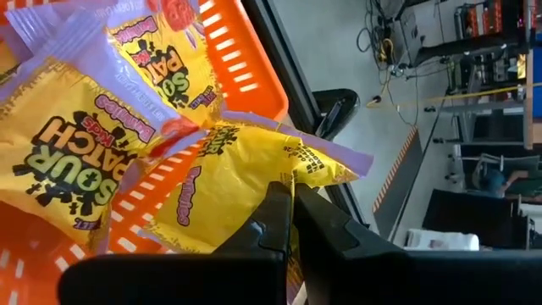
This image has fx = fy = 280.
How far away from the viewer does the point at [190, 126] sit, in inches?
5.0 inches.
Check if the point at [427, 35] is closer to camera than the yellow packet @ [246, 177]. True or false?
False.
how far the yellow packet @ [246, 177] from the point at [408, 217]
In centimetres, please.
337.7 centimetres.
